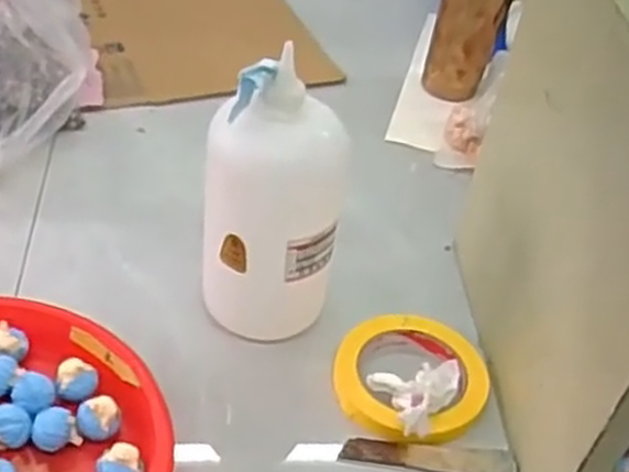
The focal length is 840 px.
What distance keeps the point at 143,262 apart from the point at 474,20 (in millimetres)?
394

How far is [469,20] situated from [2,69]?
1.409 ft

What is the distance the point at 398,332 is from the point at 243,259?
13.6 centimetres

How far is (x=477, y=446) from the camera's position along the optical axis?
56.9 centimetres

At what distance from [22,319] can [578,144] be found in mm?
381

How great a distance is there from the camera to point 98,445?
20.86 inches

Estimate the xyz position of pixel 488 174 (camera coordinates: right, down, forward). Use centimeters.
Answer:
(13.2, -4.6, 64.2)

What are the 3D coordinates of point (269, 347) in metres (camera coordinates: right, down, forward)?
(-0.033, 0.083, 0.622)

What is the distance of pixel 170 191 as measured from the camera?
0.753 metres

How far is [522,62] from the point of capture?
592mm

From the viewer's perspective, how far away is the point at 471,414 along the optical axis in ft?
1.889

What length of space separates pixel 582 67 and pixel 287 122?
17.8 cm

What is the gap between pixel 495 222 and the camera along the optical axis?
2.049 feet

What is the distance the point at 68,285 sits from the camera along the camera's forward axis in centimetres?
64.8

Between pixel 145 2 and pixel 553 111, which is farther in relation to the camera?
pixel 145 2

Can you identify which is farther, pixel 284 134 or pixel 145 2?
pixel 145 2

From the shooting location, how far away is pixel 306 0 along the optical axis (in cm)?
103.5

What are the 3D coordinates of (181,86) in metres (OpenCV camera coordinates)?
(-0.135, -0.151, 0.867)

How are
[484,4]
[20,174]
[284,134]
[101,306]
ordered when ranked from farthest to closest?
[484,4] > [20,174] > [101,306] > [284,134]

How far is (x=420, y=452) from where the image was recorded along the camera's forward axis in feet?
1.823

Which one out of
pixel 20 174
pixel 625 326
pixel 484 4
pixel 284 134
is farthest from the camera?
pixel 484 4

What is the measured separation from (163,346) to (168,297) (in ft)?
0.164
